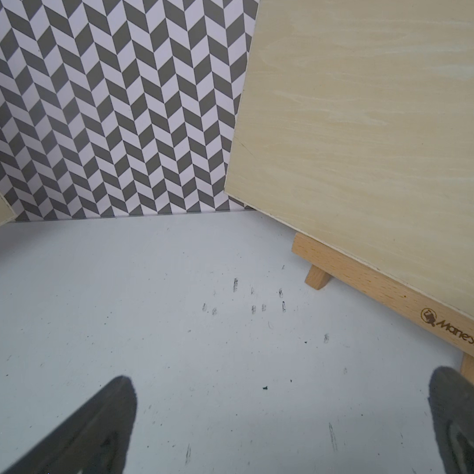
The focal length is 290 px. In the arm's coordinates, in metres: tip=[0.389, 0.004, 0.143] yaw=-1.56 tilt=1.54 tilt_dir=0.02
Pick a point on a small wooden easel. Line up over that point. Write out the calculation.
Small wooden easel: at (317, 276)
Where the gripper would land: below the image
Gap right in the image ≈ 0.056 m
Gap up in the image ≈ 0.188 m
Image right, in the arm's axes = (cos(yaw), sin(yaw)) = (cos(-1.56), sin(-1.56)) = (0.011, -1.000)
Image up, in the arm's axes = (-sin(yaw), cos(yaw)) = (1.000, 0.011)
Move = gap right × image right + gap up × image up = 0.056 × (0.011, -1.000) + 0.188 × (1.000, 0.011) = (0.189, -0.054) m
Goal = tip + move = (0.389, 0.004) + (0.189, -0.054) = (0.578, -0.050) m
Distance to move = √(0.189² + (-0.054)²) = 0.197 m
Lined up before moving (within 0.02 m)? 0.197 ≥ 0.02, so no
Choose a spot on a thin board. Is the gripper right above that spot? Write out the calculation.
Thin board: at (458, 130)
Where the gripper would land: below the image
Gap right in the image ≈ 0.138 m
Gap up in the image ≈ 0.153 m
Image right, in the arm's axes = (cos(yaw), sin(yaw)) = (cos(-1.56), sin(-1.56)) = (0.011, -1.000)
Image up, in the arm's axes = (-sin(yaw), cos(yaw)) = (1.000, 0.011)
Move = gap right × image right + gap up × image up = 0.138 × (0.011, -1.000) + 0.153 × (1.000, 0.011) = (0.155, -0.136) m
Goal = tip + move = (0.389, 0.004) + (0.155, -0.136) = (0.544, -0.132) m
Distance to move = √(0.155² + (-0.136)²) = 0.206 m
Lined up (within 0.02 m)? 0.206 ≥ 0.02, so no
